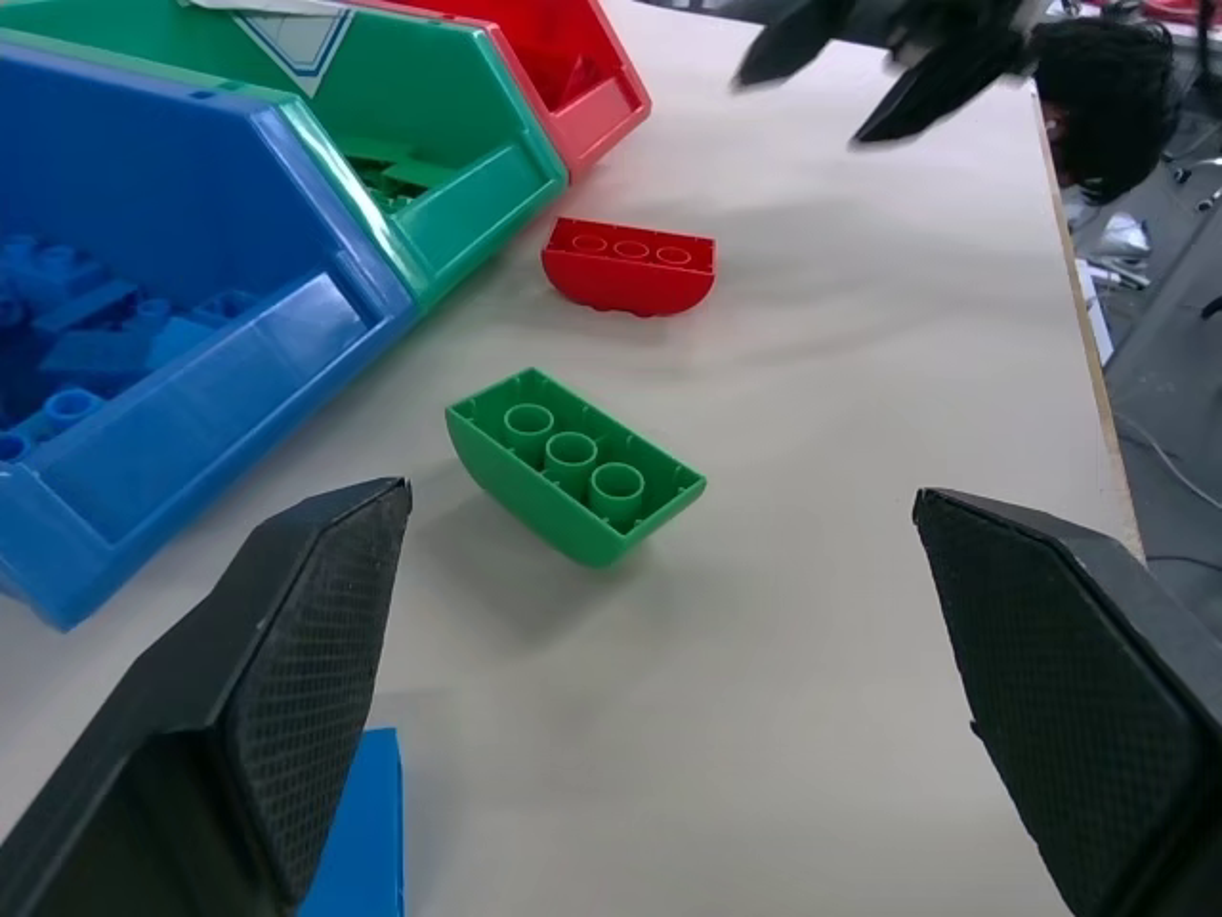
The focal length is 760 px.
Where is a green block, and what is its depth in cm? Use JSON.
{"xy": [592, 486], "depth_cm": 17.8}
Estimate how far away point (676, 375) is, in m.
0.26
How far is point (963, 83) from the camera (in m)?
0.29
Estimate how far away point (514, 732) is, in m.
0.16
